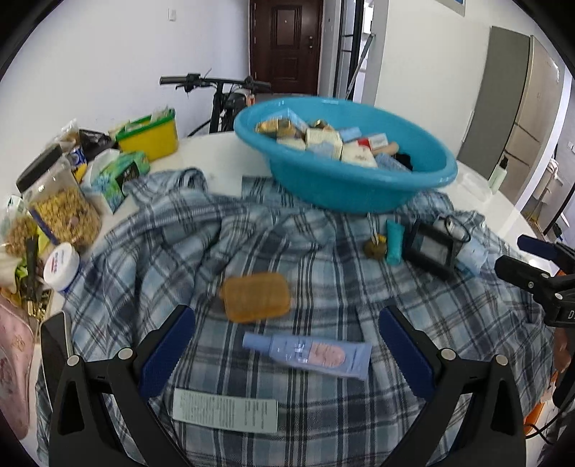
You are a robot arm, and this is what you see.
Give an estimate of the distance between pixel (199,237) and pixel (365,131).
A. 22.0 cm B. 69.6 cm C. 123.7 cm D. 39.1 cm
D
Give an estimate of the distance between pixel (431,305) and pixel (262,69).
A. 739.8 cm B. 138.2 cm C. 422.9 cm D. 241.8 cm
C
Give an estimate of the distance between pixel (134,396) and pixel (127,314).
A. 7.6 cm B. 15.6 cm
B
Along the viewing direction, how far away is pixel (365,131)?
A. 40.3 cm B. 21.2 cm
A
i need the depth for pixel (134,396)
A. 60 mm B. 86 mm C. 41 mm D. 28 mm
C
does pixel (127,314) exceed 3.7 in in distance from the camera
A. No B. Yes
B
